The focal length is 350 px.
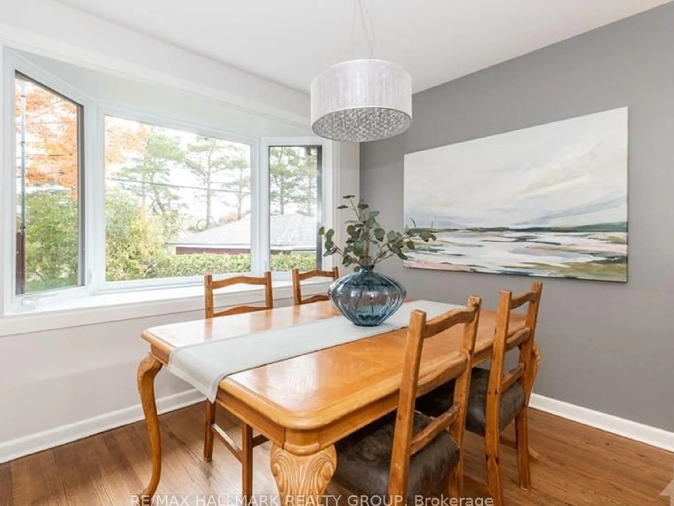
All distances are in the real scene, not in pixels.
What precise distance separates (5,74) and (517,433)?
3199 mm

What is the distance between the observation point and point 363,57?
8.41ft

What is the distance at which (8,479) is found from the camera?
1571 mm

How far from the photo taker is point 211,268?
3166mm

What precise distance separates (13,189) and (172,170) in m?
1.24

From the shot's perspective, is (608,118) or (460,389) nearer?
(460,389)

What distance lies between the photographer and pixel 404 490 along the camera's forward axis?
998 millimetres

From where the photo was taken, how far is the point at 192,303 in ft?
8.02

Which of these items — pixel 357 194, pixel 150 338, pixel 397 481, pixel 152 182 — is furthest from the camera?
pixel 357 194

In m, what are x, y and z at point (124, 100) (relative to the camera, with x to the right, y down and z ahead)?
(-1.59, -1.14, 2.51)

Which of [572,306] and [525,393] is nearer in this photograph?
[525,393]

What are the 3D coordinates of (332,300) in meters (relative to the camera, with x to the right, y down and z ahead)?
(-0.03, 0.23, 1.73)

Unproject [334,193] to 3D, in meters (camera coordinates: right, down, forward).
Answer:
(-0.04, -0.58, 3.44)

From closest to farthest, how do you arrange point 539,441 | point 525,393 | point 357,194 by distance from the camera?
point 525,393 < point 539,441 < point 357,194

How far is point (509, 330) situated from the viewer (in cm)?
162

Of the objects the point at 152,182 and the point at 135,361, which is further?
the point at 152,182

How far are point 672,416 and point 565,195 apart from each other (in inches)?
53.7

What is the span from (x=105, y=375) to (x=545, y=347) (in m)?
2.89

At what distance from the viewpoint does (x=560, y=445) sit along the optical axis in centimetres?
211

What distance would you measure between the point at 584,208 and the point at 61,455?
11.0 feet

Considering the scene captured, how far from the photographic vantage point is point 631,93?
7.24 feet

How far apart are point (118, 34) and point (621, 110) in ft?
10.1

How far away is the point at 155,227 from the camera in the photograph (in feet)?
9.25
